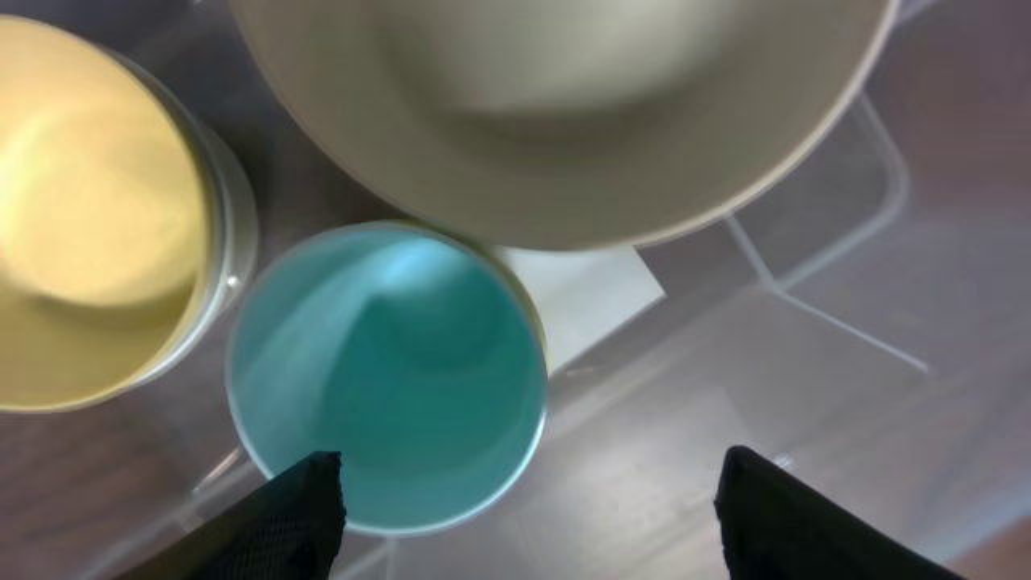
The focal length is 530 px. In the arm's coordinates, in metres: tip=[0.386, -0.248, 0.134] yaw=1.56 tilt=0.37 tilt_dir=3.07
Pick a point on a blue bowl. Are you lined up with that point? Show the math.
Blue bowl: pixel (438, 381)
Going straight down, the gripper lands at: (510, 356)
Gap right in the picture ≈ -0.027 m
Gap up in the picture ≈ -0.009 m
Picture right, in the arm's axes = (cos(yaw), sin(yaw)) = (cos(1.56), sin(1.56)) = (0.011, 1.000)
Picture up, in the arm's axes = (-sin(yaw), cos(yaw)) = (-1.000, 0.011)
Move = gap right × picture right + gap up × picture up = -0.027 × (0.011, 1.000) + (-0.009) × (-1.000, 0.011) = (0.009, -0.027) m
Goal = tip + move = (0.386, -0.248) + (0.009, -0.027) = (0.395, -0.275) m
Length of the move = √(0.009² + (-0.027)²) = 0.028 m
Lined up (within 0.02 m)? 0.028 ≥ 0.02, so no
